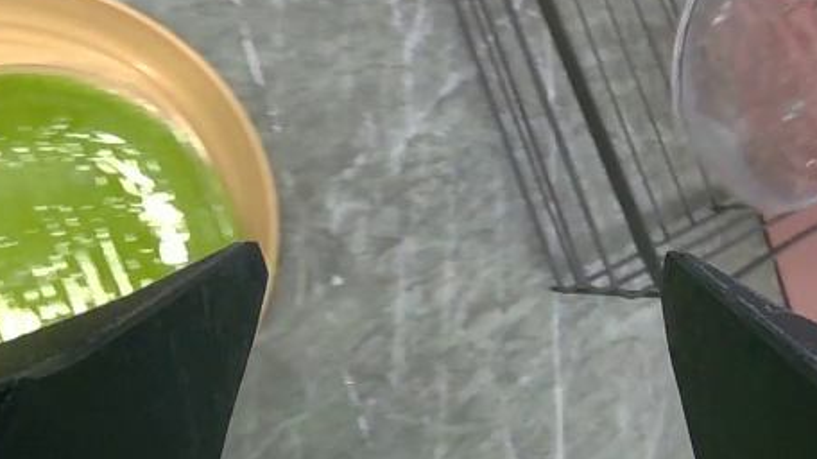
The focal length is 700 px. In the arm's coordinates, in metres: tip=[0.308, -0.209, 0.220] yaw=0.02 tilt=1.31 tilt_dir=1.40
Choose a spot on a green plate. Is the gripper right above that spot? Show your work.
Green plate: pixel (45, 194)
Going straight down, the gripper lands at: (207, 354)
Gap right in the image: about -0.075 m
Gap up in the image: about 0.049 m
Image right, in the arm's axes = (cos(yaw), sin(yaw)) = (cos(0.02), sin(0.02)) = (1.000, 0.020)
Image up, in the arm's axes = (-sin(yaw), cos(yaw)) = (-0.020, 1.000)
Move = gap right * image right + gap up * image up = -0.075 * (1.000, 0.020) + 0.049 * (-0.020, 1.000) = (-0.076, 0.048) m
Target = tip + move = (0.308, -0.209) + (-0.076, 0.048) = (0.232, -0.161) m
Length of the move = sqrt((-0.076)^2 + 0.048^2) = 0.090 m
Lined up (within 0.02 m)? 0.090 >= 0.02, so no
